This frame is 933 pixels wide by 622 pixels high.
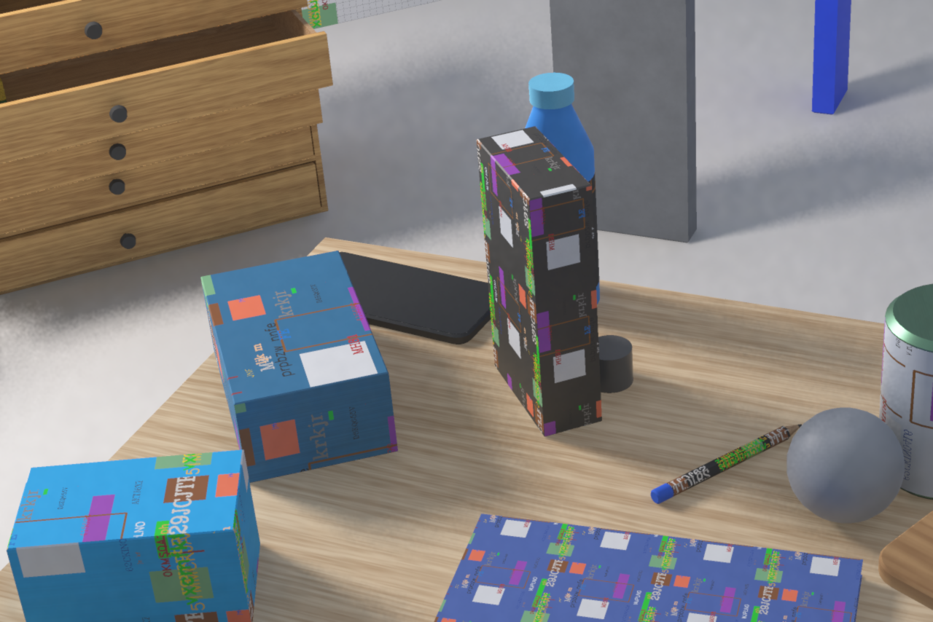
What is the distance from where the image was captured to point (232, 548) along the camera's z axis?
950 mm

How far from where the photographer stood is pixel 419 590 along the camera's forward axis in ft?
3.27

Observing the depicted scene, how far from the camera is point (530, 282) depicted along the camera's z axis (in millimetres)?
1061

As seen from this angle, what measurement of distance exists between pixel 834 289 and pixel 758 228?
233mm

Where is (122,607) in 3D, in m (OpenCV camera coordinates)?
(-0.190, 0.164, 0.969)

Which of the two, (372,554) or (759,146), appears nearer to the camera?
(372,554)

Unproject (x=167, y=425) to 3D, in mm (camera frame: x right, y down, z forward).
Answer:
(-198, 76, 1157)

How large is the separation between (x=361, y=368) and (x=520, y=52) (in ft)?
8.81

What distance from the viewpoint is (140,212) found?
3008mm

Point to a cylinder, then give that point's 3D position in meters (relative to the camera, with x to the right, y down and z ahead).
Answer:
(615,363), at (0.097, 0.034, 1.138)

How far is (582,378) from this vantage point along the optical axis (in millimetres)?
1101

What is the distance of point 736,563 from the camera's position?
97.8cm

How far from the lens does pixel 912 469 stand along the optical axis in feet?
3.36

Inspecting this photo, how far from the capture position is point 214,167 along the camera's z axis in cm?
302.2

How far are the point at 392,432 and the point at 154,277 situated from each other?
1968 mm

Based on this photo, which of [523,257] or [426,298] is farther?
[426,298]

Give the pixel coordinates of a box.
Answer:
(299,366)

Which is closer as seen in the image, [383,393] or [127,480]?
[127,480]

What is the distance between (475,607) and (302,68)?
76.02 inches
